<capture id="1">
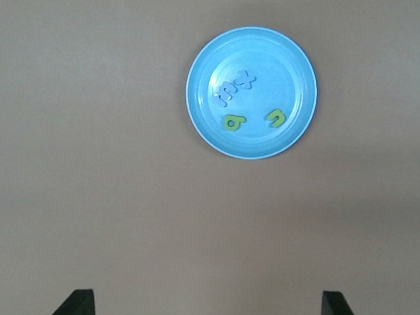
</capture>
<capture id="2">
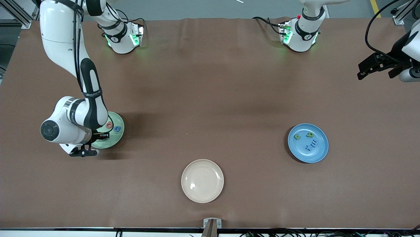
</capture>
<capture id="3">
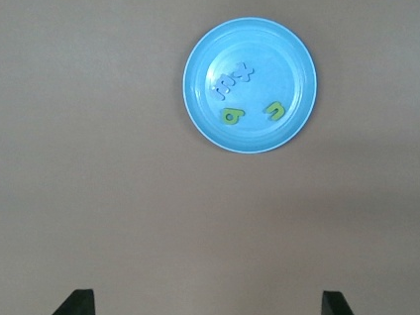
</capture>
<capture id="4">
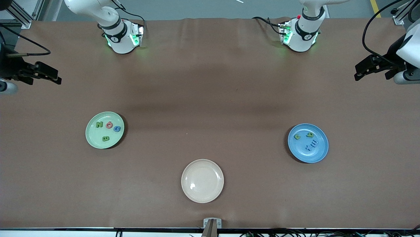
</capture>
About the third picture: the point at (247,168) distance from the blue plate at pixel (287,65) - 17 centimetres
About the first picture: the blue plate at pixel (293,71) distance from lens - 59 centimetres
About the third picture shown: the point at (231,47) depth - 58 centimetres
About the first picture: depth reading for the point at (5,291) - 69 centimetres
